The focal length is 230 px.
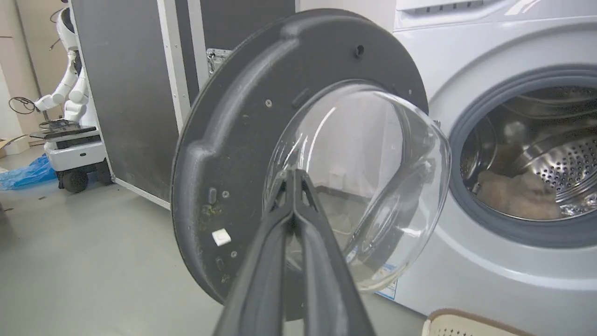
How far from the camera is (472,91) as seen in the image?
431 millimetres

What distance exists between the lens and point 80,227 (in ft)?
3.709

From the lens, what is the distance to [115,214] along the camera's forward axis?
124.1 cm

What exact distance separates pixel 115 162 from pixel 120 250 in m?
0.543

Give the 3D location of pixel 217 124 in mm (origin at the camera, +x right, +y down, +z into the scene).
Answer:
(-78, -37, 222)

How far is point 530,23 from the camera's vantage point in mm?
355

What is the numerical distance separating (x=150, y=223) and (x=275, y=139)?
1.203m

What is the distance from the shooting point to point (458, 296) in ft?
1.746

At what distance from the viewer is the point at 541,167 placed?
645mm

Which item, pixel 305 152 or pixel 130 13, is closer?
pixel 305 152

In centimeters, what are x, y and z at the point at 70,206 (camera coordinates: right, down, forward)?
(-141.5, 27.3, 135.4)

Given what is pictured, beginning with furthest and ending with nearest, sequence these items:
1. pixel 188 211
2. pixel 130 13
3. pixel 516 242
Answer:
pixel 130 13 → pixel 516 242 → pixel 188 211

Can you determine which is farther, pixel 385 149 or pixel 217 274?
pixel 385 149

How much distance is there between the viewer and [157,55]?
2.320 ft

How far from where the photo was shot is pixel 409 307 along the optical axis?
24.50 inches

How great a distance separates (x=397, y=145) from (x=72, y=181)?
2069 mm

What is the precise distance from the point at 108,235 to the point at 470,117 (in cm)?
146.0

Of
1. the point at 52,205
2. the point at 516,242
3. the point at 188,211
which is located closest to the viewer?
the point at 188,211

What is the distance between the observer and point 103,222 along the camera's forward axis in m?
1.163

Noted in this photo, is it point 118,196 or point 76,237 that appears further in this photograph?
point 118,196

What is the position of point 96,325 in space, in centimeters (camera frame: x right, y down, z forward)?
(-59.4, 48.0, 63.2)

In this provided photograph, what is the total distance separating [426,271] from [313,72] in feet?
1.896

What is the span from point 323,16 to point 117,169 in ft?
4.746
